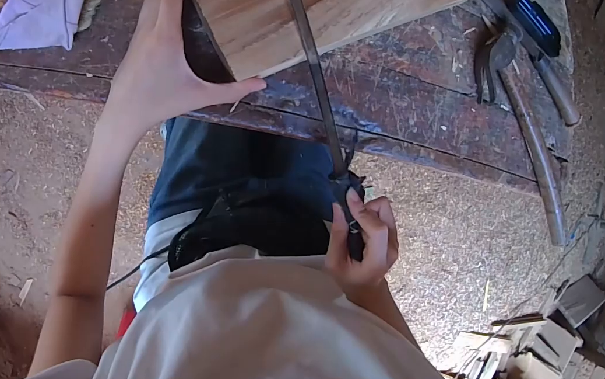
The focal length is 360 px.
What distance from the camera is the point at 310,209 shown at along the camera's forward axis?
0.477 m

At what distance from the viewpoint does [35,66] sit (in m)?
0.263

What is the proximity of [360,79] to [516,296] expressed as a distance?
1842mm

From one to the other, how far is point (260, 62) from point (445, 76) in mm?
223

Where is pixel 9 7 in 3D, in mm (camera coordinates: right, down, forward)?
(-277, -183, 227)

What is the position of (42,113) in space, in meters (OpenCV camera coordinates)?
(-0.896, -0.267, 0.984)

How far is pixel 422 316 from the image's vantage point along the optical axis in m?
1.452

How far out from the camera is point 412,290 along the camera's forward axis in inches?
55.72

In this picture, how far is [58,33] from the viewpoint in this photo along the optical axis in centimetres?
24.4

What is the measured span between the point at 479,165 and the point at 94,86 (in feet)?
1.423

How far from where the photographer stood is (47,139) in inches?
39.10

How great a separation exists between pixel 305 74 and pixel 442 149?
0.175 m

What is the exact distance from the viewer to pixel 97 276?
32.6 cm

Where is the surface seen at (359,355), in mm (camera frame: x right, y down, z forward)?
(53, 135, 273)

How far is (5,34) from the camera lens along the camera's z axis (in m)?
0.231

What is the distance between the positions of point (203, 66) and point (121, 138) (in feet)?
0.340

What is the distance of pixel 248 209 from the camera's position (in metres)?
0.460

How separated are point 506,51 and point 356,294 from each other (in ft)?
1.100
